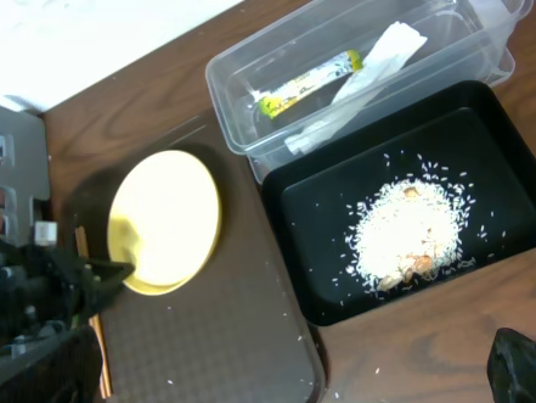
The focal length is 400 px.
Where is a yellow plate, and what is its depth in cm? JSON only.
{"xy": [164, 213], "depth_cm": 54.0}
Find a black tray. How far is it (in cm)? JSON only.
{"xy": [453, 128], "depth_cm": 44.5}
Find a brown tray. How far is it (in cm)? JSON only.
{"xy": [215, 367], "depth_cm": 46.4}
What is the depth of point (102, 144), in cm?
61.0
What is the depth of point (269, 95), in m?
0.496
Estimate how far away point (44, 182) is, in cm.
61.7
